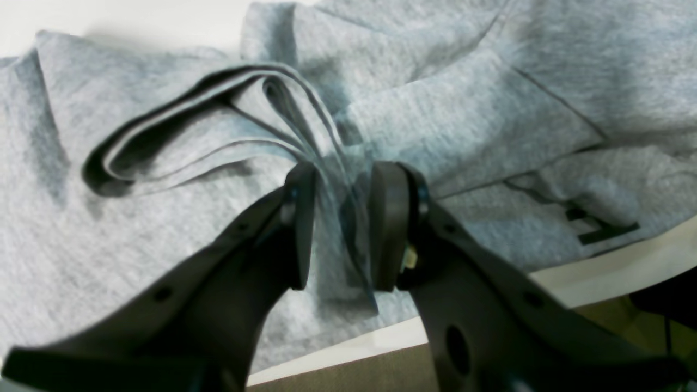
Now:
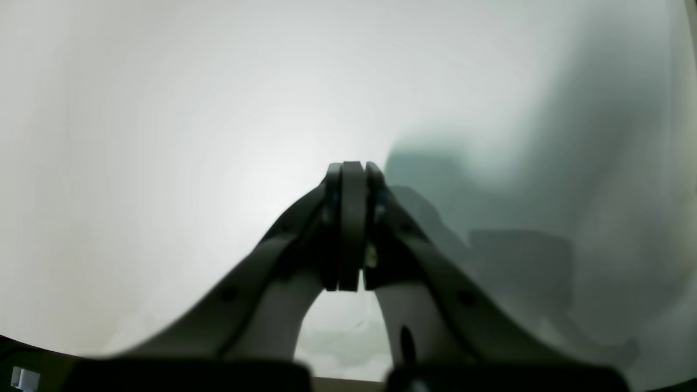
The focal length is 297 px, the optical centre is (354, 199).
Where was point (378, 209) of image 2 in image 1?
on the gripper
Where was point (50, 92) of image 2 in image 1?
out of view
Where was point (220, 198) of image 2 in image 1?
out of view
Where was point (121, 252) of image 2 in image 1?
out of view
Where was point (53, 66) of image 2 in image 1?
out of view
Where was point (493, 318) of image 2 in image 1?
on the gripper
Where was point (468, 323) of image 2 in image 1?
on the gripper
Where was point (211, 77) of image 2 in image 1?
out of view
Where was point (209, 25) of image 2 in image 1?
out of view
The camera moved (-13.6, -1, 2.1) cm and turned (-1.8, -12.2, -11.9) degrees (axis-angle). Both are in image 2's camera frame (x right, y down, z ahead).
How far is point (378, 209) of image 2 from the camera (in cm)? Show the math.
Match in image 1: it moves with the camera, so can't triangulate
Depth: about 9.8 cm
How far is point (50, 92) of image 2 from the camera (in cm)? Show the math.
Match in image 1: out of view, so can't triangulate
Depth: about 19.4 cm
